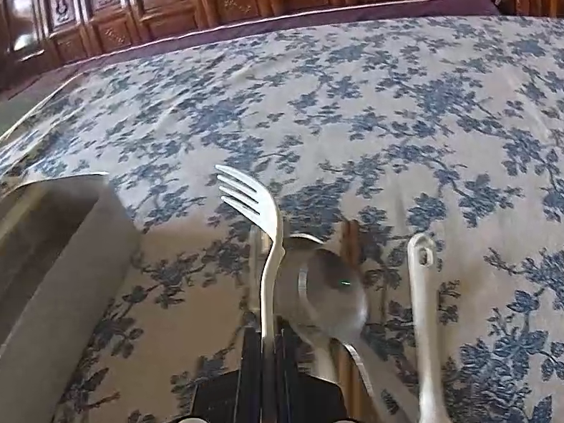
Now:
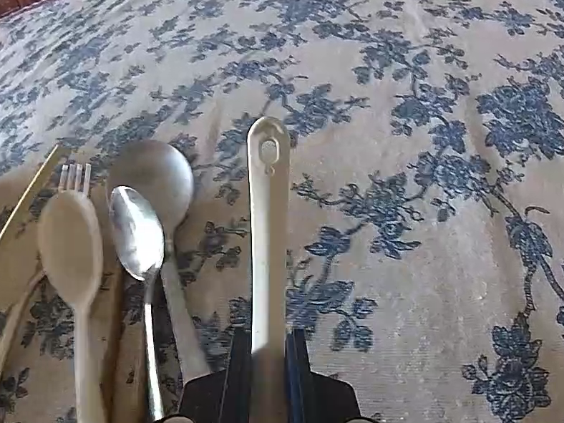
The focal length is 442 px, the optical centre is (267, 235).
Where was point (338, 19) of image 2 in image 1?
[473, 114]
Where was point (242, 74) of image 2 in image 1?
[407, 157]
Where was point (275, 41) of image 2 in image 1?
[426, 129]
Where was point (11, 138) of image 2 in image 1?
[159, 188]
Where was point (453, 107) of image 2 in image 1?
out of view
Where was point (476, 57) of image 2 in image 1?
out of view
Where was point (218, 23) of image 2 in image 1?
[362, 105]
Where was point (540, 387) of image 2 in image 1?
out of view
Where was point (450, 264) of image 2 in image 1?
out of view
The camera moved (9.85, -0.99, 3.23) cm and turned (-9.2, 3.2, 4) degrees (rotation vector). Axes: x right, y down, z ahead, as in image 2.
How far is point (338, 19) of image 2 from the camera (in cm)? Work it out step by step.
Same point in image 1: (473, 114)
Lens distortion: too large to triangulate
Depth by eye ≈ 29.9 cm
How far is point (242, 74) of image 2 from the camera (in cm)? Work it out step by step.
Same point in image 1: (407, 157)
Lens distortion: too large to triangulate
Depth by eye ≈ 27.8 cm
